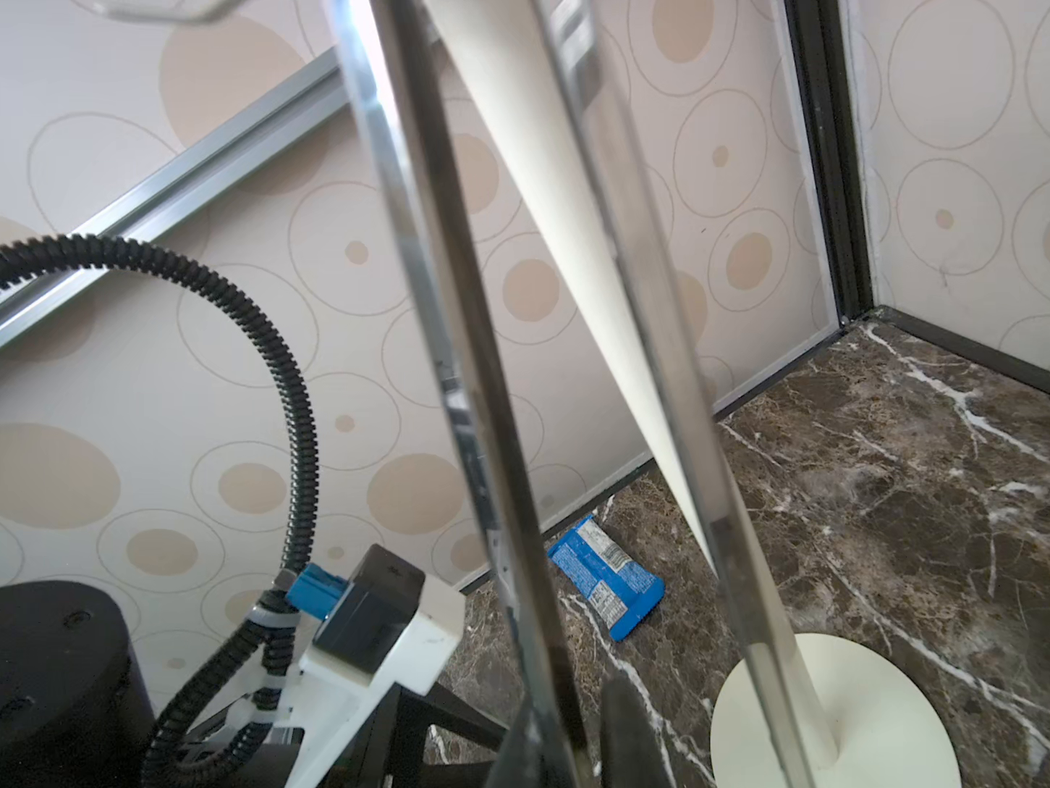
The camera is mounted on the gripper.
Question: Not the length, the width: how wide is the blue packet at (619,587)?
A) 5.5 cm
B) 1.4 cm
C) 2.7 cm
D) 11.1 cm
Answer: A)

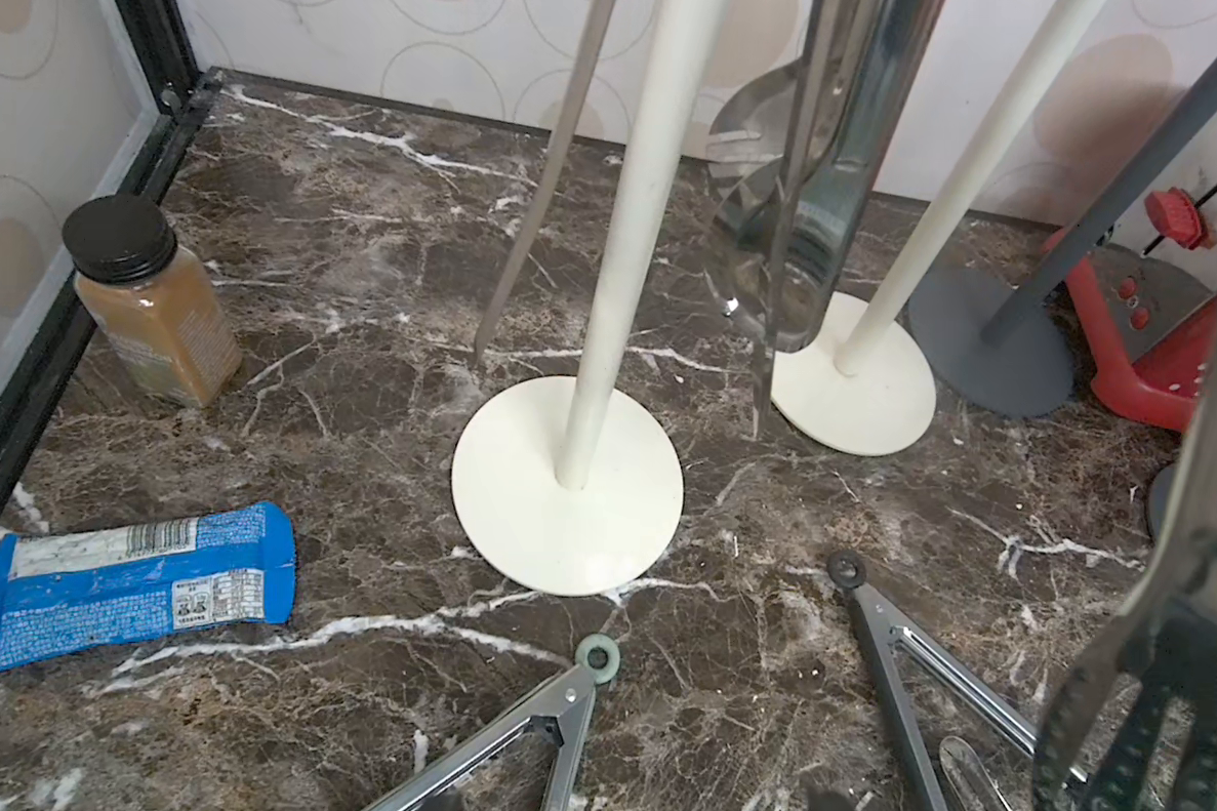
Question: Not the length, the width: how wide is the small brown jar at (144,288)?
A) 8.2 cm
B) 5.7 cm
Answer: B)

